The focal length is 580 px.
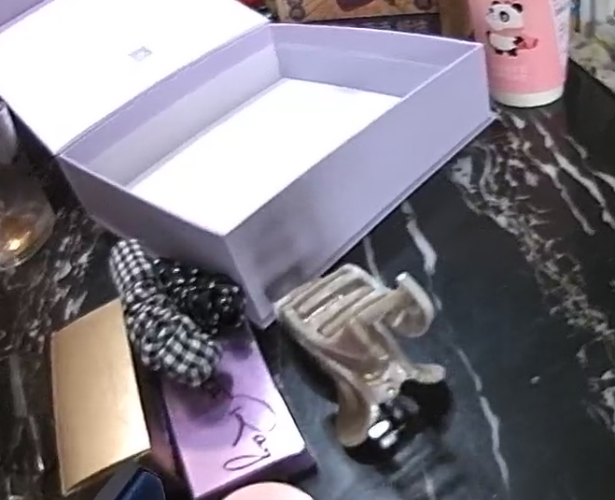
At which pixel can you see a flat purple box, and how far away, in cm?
(237,429), 22.8 cm

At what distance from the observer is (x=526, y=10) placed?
33.3 centimetres

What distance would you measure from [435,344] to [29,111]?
0.372 metres

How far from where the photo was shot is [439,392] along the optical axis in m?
0.232

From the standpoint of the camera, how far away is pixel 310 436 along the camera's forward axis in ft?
0.770

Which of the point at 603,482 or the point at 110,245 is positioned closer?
the point at 603,482

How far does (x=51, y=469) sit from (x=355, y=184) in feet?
0.719

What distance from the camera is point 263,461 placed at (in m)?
0.214

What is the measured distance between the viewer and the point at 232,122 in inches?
18.82

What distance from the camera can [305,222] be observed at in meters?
0.289

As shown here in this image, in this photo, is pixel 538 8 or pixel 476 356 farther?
pixel 538 8

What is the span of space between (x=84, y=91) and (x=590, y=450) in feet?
1.429

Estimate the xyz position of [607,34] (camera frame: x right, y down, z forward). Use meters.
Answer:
(1.090, -0.846, 1.848)

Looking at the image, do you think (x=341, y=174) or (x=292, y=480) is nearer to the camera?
(x=292, y=480)

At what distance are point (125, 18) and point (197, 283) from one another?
340 millimetres

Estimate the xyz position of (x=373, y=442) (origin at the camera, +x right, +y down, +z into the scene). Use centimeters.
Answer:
(2.6, 7.8, 22.4)

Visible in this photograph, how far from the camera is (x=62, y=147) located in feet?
1.329

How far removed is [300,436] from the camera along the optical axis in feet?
0.730
